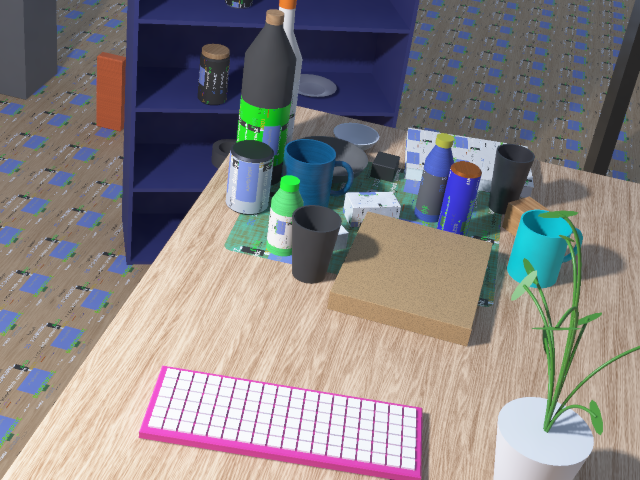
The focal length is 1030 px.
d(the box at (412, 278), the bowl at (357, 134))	0.51 m
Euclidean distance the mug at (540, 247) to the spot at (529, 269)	0.37 m
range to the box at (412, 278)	1.61 m
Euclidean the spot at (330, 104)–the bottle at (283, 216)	1.35 m
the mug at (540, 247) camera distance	1.65 m
